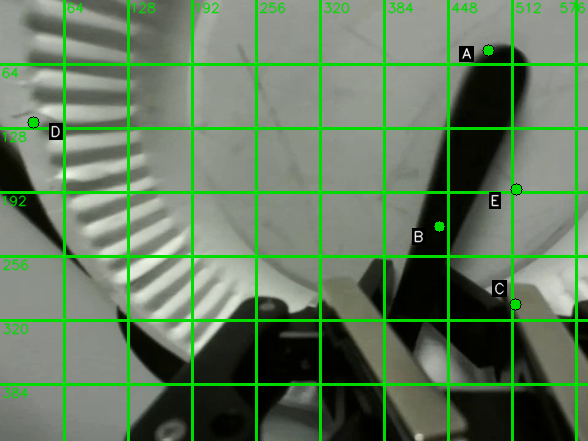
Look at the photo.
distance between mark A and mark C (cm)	7
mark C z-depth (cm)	11
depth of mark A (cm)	12
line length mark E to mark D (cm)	15
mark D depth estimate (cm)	13
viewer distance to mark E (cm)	14
